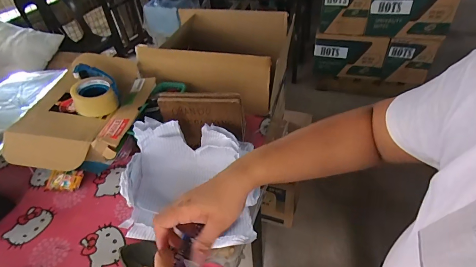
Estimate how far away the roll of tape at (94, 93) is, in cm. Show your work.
Edges: (89, 65), (89, 117)
True size ≈ 13.2 cm
Apparent size = 117 - 65 = 52 px
Focal length ≈ 290 px
Depth = focal length × true size / apparent size = 290 × 13.2 / 52 = 73.6 cm
